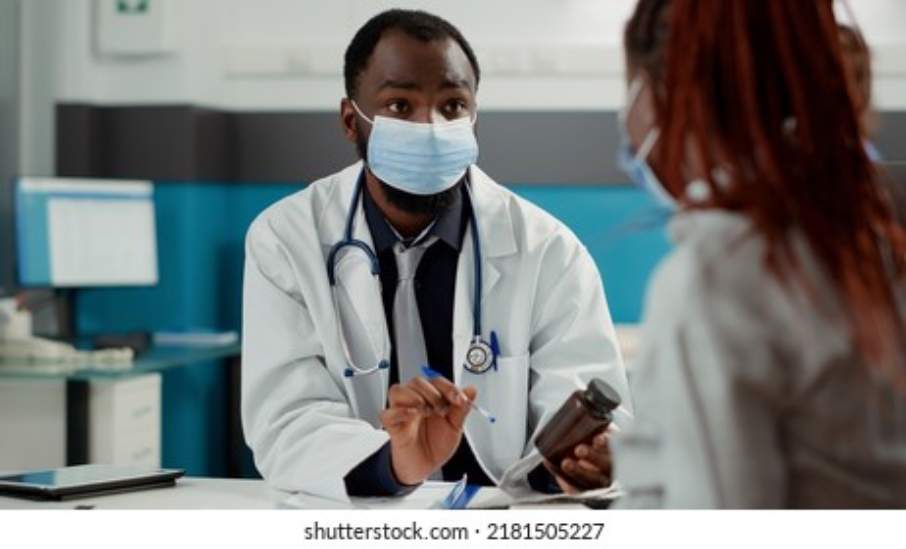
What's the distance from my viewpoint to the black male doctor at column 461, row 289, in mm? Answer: About 3341 millimeters.
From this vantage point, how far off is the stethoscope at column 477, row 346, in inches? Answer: About 130.9 inches.
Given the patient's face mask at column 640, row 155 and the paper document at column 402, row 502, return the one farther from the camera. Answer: The paper document.
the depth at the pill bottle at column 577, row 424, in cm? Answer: About 288.5 centimeters.
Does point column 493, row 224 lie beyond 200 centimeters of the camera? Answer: Yes.
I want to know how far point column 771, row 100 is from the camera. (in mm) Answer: About 2234 millimeters.
